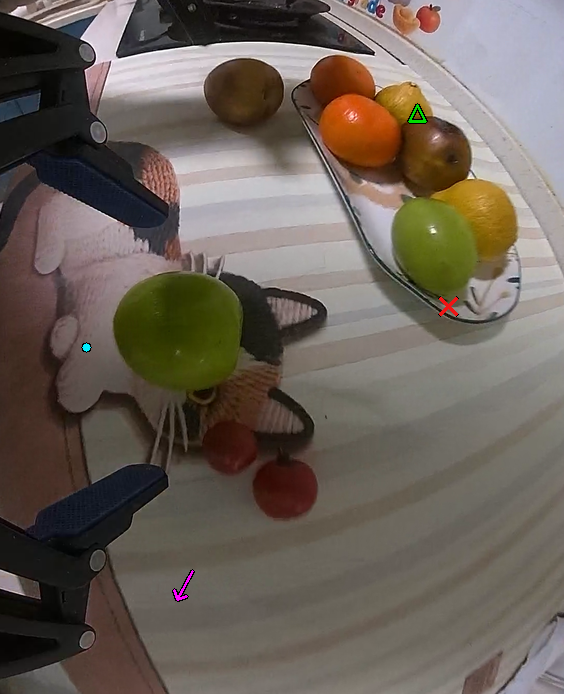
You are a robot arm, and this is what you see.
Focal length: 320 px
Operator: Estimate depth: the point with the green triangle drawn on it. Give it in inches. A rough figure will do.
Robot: 8 in
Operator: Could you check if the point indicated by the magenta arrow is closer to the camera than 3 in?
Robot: no
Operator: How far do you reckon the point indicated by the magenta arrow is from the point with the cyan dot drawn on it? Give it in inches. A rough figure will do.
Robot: 6 in
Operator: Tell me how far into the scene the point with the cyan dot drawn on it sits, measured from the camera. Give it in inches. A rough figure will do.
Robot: 6 in
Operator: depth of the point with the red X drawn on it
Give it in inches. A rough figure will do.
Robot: 7 in
